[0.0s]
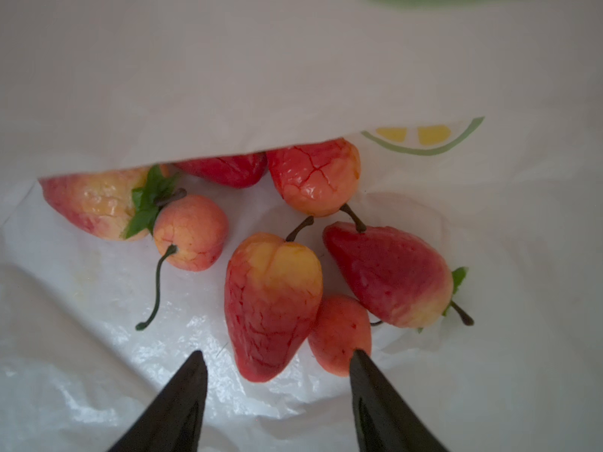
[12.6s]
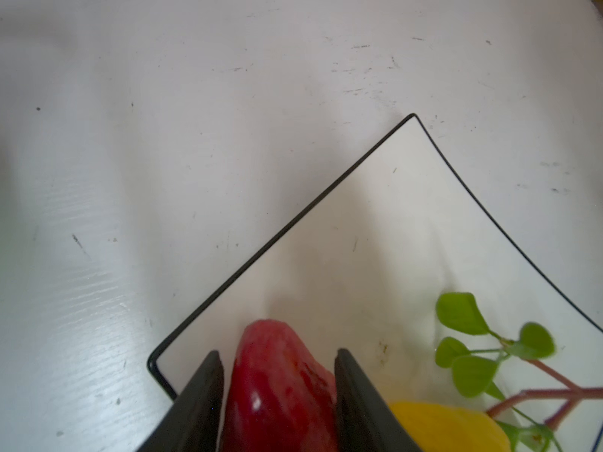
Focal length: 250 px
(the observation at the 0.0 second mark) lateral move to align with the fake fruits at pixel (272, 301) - 0.1 centimetres left.
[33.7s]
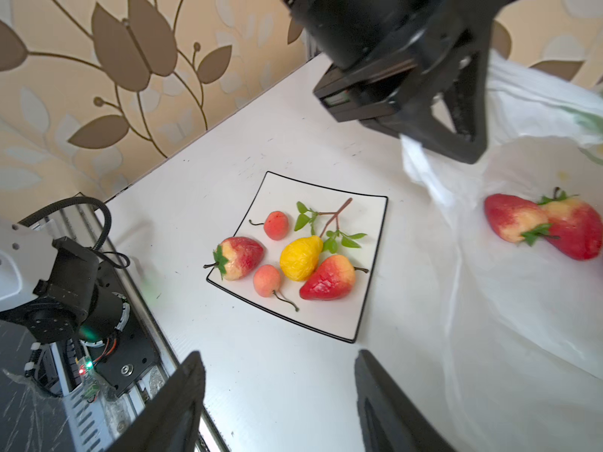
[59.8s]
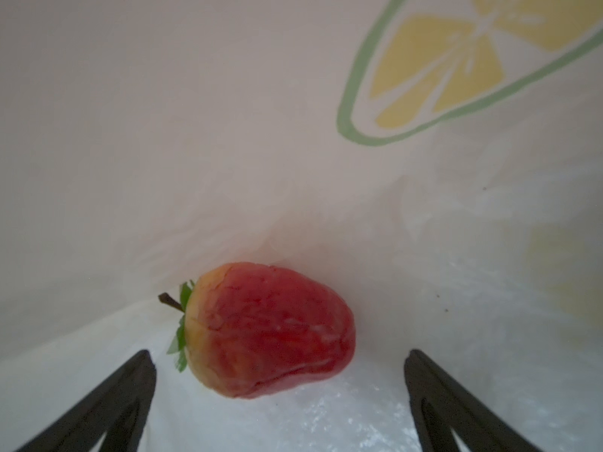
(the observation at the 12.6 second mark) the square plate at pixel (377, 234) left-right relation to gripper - Right.
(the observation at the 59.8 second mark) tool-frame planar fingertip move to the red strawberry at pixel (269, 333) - 0.2 centimetres left and 0.1 centimetres up.
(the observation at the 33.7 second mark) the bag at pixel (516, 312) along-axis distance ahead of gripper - 15.8 centimetres.
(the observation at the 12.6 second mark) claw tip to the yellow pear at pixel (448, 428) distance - 7.9 centimetres.
